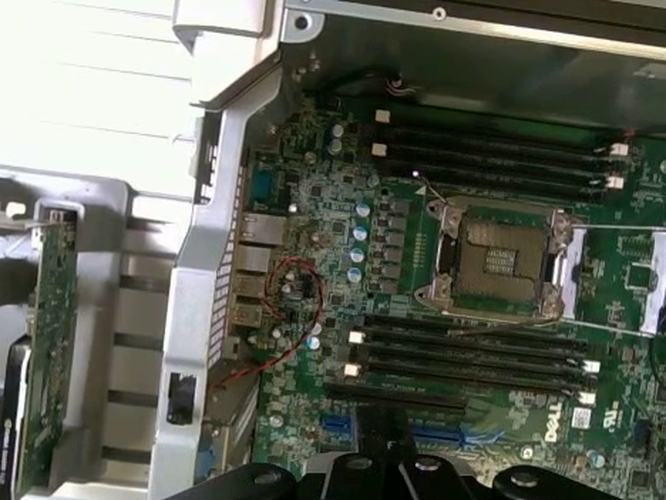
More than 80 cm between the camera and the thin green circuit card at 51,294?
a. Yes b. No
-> b
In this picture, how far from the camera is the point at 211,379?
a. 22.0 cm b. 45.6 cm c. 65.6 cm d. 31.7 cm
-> a
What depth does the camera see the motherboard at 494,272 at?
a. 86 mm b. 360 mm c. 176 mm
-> b
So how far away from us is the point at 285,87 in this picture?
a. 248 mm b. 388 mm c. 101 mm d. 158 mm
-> a
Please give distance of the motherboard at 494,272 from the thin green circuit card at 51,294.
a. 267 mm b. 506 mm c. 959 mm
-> a
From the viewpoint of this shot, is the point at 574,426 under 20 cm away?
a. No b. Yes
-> a
